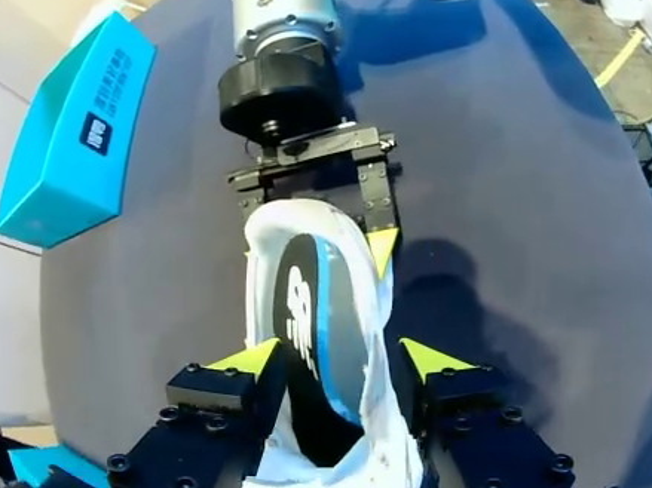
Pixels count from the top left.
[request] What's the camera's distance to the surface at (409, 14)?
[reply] about 0.314 metres
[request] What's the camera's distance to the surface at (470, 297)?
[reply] about 0.233 metres
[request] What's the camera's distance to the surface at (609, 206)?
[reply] about 0.202 metres
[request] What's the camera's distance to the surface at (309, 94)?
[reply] about 0.164 metres
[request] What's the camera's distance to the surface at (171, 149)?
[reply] about 0.376 metres
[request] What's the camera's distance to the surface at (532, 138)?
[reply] about 0.240 metres
